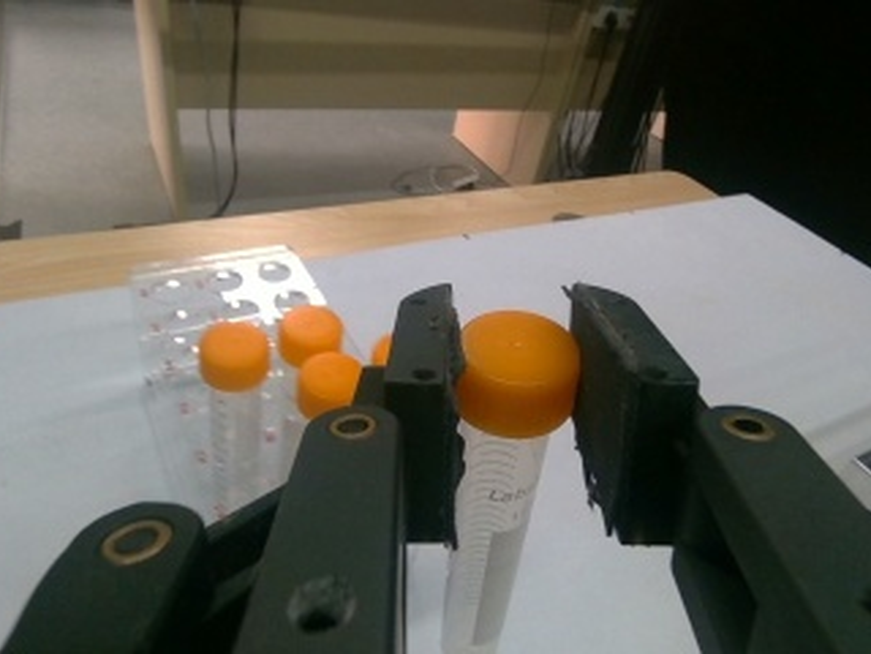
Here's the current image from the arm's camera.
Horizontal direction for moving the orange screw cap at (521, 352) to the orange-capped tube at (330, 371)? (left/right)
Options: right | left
left
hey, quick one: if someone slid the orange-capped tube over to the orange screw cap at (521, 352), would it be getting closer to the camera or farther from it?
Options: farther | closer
closer
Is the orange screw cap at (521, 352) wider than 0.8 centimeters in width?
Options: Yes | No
Yes
